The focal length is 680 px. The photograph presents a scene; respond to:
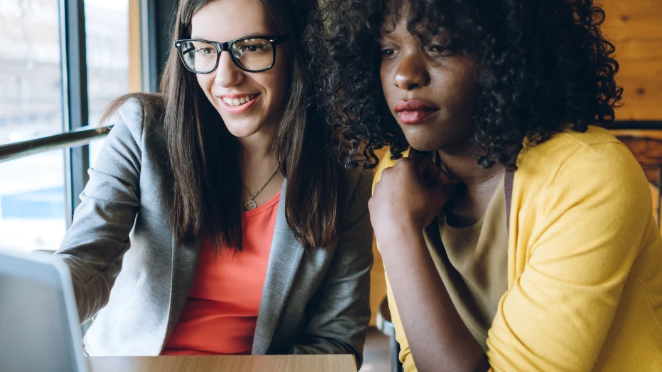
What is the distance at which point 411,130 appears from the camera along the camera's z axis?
0.97 meters

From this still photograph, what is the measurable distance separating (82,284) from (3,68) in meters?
1.34

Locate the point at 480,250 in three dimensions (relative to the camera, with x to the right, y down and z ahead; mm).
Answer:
(213, 92, 986)

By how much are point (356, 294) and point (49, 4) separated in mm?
1706

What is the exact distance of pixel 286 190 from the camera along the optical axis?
1.21m

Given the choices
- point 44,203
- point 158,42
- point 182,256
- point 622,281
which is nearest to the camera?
point 622,281

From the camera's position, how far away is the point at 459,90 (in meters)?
0.95

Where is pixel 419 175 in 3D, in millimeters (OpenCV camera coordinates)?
(129, -16, 1009)

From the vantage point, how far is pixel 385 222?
0.96m

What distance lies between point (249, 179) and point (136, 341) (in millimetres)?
360

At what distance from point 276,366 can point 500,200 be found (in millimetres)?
389

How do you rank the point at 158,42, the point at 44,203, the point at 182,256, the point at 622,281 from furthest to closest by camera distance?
the point at 158,42, the point at 44,203, the point at 182,256, the point at 622,281

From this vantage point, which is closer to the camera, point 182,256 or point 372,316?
point 182,256

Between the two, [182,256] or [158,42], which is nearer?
[182,256]

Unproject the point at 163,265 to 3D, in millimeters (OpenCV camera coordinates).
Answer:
(-297, 141, 1202)

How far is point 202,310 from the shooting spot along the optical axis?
1.23 meters

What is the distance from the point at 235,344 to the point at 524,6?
2.42 ft

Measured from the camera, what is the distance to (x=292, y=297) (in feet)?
3.92

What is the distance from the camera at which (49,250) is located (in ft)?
3.88

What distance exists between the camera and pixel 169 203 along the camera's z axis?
1208mm

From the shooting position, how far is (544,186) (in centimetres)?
90

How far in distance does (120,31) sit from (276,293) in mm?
2349
